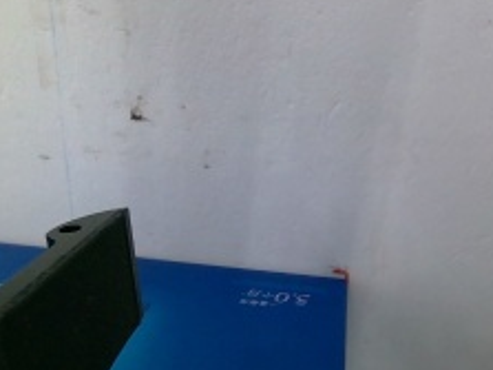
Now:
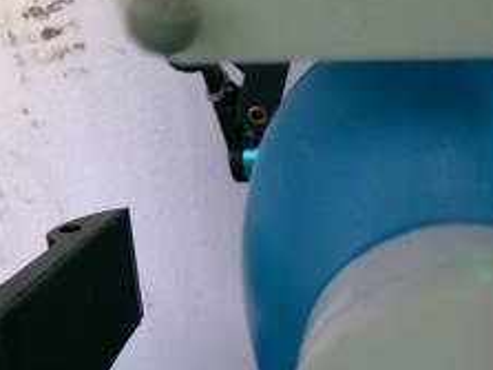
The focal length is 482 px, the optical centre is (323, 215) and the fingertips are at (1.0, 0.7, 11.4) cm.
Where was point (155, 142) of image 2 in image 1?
out of view
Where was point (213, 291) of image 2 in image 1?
[285, 161]
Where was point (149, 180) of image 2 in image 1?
[240, 14]
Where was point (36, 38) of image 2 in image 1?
out of view
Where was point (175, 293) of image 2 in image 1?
[240, 156]
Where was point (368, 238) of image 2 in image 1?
out of view
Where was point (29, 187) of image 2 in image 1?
out of view
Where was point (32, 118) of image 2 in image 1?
out of view
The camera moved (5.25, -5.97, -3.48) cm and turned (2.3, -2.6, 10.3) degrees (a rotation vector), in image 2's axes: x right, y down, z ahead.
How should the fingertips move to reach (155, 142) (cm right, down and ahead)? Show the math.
In image 1: out of view, so can't triangulate
Estimated depth ~ 26.0 cm
Right of the camera = (x - centre x) * depth / focal length = (155 - 323) * 26.0 / 482 = -9.1 cm
Down from the camera = (y - centre y) * depth / focal length = (142 - 215) * 26.0 / 482 = -3.9 cm
Offset = (right, down, depth) - fingertips = (-9.1, -3.9, 26.0) - (1.0, 0.7, 11.4) = (-10.1, -4.6, 14.6) cm
Between the fingers? no
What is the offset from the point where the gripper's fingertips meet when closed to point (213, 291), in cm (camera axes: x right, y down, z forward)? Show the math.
In image 1: (285, 161)
Lens distortion: small
Without the rotation = (285, 161) rotated by (-2.3, 2.6, -10.3) degrees = (300, 186)
Parallax in y = 186 - 291 = -105 px
Pixels from centre = 186 - 215 = -29 px
Depth = (focal length * move down - pixels from centre * move ahead) / parallax = (482 * (-5.97) - (-29) * (-3.48)) / (-105) = (-2877.54 - 100.92) / (-105) = -2978.46 / (-105) = 28.4 cm
Right of the camera = (x - centre x) * depth / focal length = (213 - 323) * 28.4 / 482 = -6.5 cm
Down from the camera = (y - centre y) * depth / focal length = (291 - 215) * 28.4 / 482 = 4.5 cm
Offset = (right, down, depth) - fingertips = (-6.5, 4.5, 28.4) - (1.0, 0.7, 11.4) = (-7.5, 3.8, 17.0) cm
Between the fingers? no
